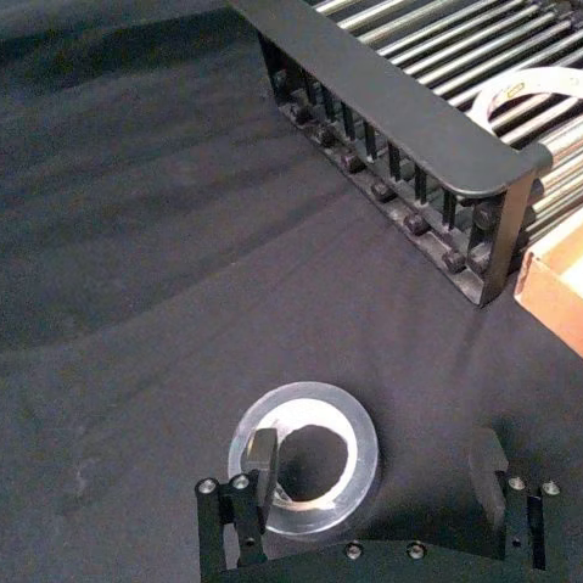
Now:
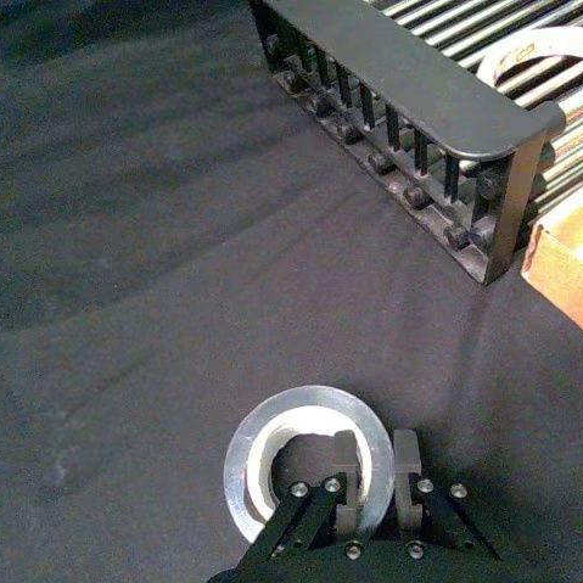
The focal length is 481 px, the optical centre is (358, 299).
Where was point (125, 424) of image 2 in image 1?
[142, 437]
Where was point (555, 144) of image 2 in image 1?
[544, 179]
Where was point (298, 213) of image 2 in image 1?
[304, 238]
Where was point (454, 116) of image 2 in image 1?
[452, 155]
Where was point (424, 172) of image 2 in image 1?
[423, 201]
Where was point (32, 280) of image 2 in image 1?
[50, 300]
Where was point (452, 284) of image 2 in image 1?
[449, 305]
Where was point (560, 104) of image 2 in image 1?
[548, 145]
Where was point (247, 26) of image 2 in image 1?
[256, 60]
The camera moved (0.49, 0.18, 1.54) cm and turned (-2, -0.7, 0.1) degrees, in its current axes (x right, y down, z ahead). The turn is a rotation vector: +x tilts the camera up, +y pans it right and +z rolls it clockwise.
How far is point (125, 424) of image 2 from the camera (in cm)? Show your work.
Same point in image 1: (142, 437)
Lens distortion: small
Corrected for the turn = (142, 437) rotated by (2, 0.7, -0.1) degrees = (151, 419)
Disparity in x = 151 - 125 = 26 px
Pixels from centre = 151 - 358 = -207 px
Depth = (focal length * move right - pixels from centre * move ahead) / disparity = (481 * 0.49 - (-207) * 1.54) / 26 = (235.69 - (-318.78)) / 26 = 554.47 / 26 = 21.3 cm
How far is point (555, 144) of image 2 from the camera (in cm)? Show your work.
Same point in image 1: (544, 179)
Lens distortion: small
Corrected for the turn = (544, 179) rotated by (2, 0.7, -0.1) degrees = (552, 160)
Disparity in y = 160 - 144 = 16 px
Pixels from centre = 160 - 299 = -139 px
Depth = (focal length * move down - pixels from centre * move ahead) / disparity = (481 * 0.18 - (-139) * 1.54) / 16 = (86.58 - (-214.06)) / 16 = 300.64 / 16 = 18.8 cm
